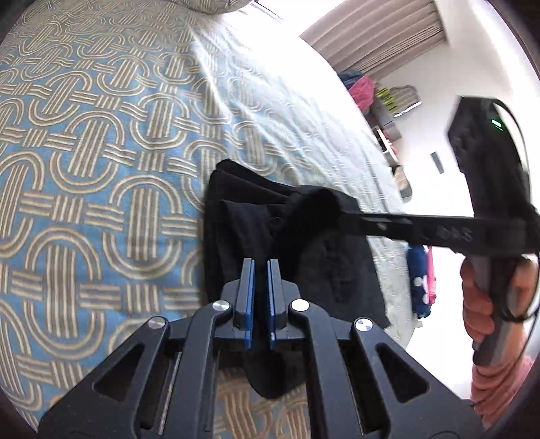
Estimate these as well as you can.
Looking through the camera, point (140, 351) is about 0.053m away.
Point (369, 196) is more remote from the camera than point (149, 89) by 0.297m.
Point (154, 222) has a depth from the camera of 0.141m.
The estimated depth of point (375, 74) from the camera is 2.101m.
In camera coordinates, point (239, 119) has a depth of 0.255m.
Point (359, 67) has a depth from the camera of 2.040m.
